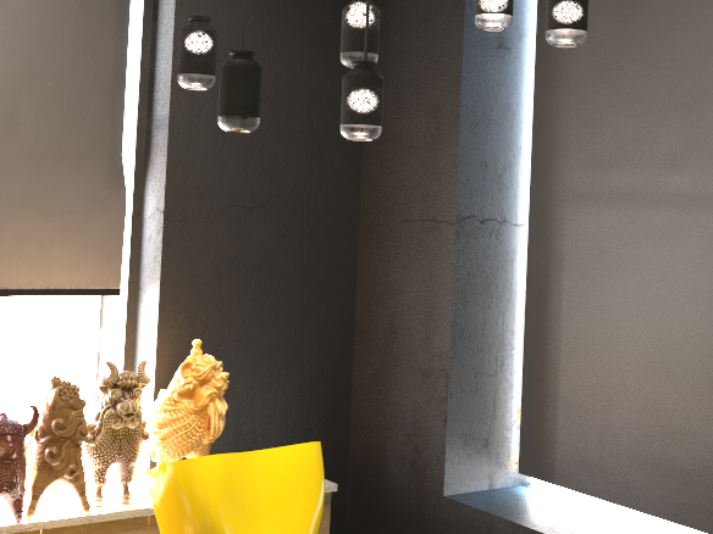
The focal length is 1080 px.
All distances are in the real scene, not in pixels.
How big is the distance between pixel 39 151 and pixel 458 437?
2.25m

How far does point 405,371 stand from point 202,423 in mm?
1141

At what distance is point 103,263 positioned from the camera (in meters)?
4.81

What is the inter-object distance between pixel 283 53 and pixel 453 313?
57.1 inches

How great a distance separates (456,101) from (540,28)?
58 cm

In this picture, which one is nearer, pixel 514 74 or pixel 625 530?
pixel 625 530

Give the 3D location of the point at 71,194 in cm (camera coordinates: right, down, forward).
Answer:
(-126, -32, 468)

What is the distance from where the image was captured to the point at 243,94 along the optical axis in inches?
117

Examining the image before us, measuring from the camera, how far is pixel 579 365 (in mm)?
4908

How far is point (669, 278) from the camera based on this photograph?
454 cm

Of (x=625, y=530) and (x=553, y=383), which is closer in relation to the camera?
(x=625, y=530)

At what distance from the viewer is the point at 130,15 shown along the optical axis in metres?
4.93

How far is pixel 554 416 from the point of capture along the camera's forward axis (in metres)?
5.02

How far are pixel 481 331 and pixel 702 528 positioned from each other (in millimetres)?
1201

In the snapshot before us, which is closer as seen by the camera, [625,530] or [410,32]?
[625,530]

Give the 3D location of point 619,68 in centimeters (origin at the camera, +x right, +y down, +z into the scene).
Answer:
(113, -86, 471)

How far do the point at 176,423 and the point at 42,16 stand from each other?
184 centimetres

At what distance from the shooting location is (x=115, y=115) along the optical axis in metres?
4.80

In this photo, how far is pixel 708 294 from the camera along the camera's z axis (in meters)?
4.40

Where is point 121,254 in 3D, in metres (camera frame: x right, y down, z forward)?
(-1.07, -0.06, 4.86)

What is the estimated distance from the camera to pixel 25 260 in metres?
4.58
